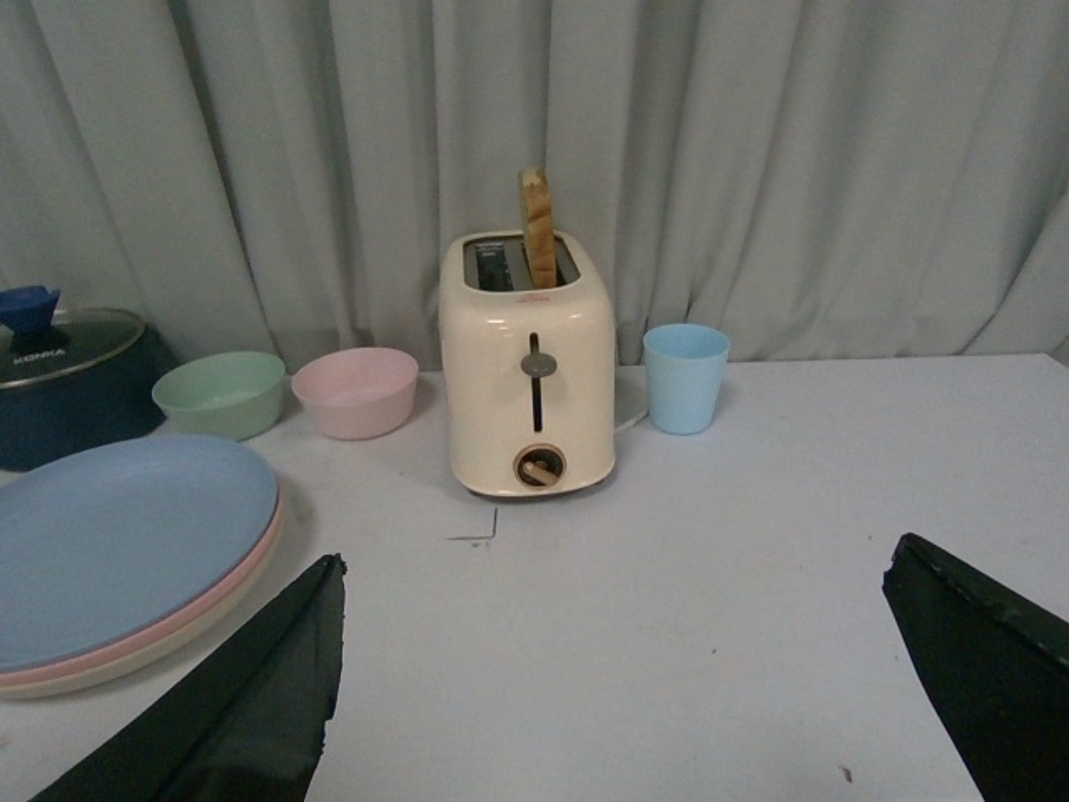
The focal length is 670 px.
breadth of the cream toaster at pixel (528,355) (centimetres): 12.6
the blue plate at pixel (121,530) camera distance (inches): 19.6
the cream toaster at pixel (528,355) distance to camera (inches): 17.7
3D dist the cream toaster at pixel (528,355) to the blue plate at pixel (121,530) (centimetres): 33.8
